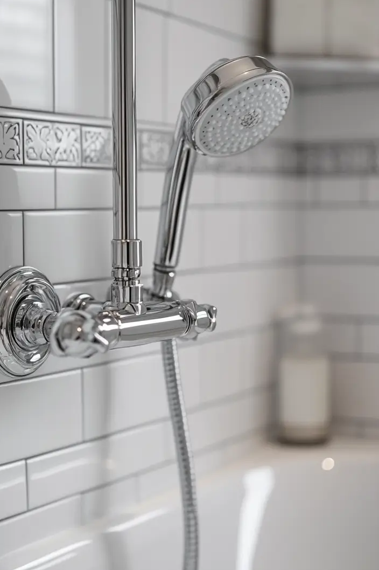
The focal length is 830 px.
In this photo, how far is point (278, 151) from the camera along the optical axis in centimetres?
153

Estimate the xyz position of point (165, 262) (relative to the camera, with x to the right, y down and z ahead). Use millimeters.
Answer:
(-30, -28, 1032)

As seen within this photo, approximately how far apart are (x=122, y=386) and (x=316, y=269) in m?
0.60

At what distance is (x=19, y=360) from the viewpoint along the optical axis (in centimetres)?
93

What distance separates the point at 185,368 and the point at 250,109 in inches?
20.3

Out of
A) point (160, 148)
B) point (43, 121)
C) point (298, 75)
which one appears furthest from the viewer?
point (298, 75)

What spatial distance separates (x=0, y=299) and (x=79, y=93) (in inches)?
11.3

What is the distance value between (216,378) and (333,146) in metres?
0.51

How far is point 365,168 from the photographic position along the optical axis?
154cm

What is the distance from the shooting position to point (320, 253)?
1.60 metres

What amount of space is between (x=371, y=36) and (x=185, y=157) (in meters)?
0.61

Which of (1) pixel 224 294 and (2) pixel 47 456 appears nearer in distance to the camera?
(2) pixel 47 456

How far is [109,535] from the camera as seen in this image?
3.48 ft

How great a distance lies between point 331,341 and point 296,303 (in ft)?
0.32

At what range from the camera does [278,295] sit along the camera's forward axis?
1.55m

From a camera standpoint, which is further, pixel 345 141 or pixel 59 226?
pixel 345 141

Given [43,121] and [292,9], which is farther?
[292,9]

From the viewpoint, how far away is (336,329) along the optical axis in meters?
1.59

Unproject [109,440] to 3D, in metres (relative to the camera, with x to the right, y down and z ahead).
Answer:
(-0.11, 0.21, 1.12)

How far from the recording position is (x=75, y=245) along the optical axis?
40.8 inches

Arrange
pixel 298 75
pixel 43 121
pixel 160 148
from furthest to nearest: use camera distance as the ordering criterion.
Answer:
pixel 298 75, pixel 160 148, pixel 43 121

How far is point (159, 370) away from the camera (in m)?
1.21

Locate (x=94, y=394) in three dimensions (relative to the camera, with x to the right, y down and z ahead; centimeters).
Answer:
(-12, 14, 109)
